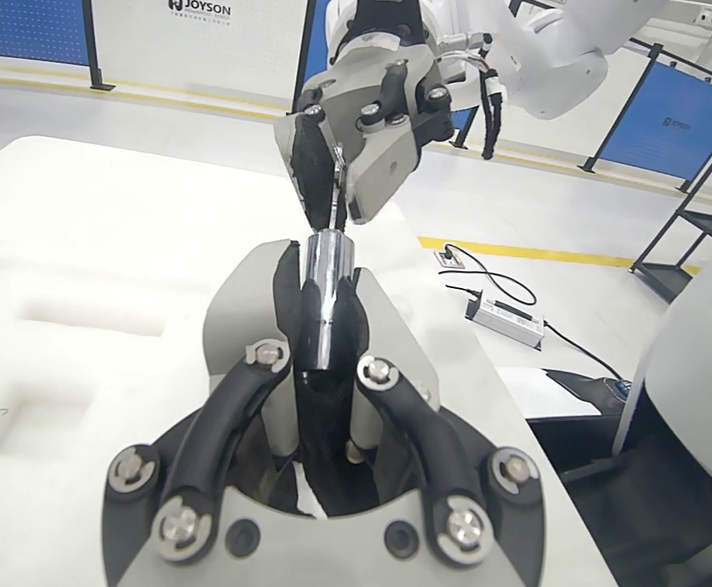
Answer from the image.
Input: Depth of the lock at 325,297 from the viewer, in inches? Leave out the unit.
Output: 4.6
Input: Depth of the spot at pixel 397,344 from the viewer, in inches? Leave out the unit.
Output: 3.9
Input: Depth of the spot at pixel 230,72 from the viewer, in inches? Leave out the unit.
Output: 102.5
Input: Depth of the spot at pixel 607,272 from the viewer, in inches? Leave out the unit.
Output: 85.1
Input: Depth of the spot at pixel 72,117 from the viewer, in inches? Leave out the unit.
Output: 77.8
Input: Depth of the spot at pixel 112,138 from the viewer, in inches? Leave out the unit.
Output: 74.5
